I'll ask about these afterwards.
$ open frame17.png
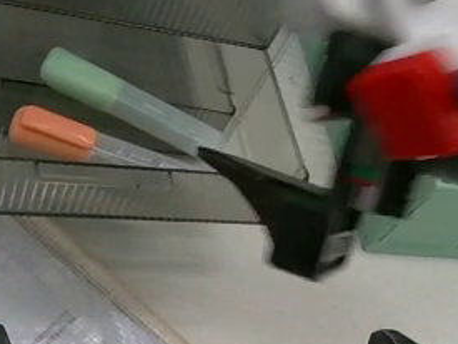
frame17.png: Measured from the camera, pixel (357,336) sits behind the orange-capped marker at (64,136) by 9.6 centimeters.
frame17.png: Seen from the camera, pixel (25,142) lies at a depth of 35.8 centimeters.
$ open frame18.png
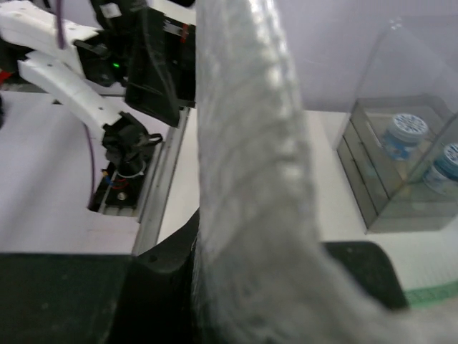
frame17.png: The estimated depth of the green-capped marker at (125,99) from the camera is 39.5 centimeters.
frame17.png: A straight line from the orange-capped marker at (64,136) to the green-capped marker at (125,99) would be 5.0 centimeters long.
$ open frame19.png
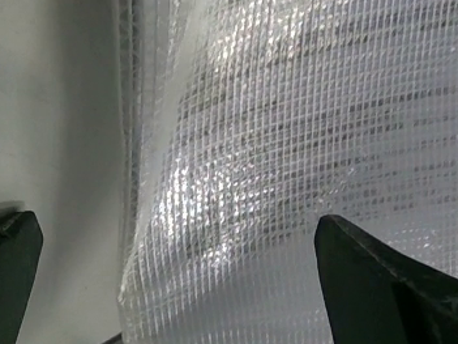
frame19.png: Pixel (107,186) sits 19.8 centimeters from the camera.
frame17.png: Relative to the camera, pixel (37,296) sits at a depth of 37.1 centimeters.
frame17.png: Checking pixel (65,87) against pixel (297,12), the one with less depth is pixel (297,12).
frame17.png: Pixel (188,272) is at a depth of 42.9 centimeters.
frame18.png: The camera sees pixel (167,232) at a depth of 55.9 centimeters.
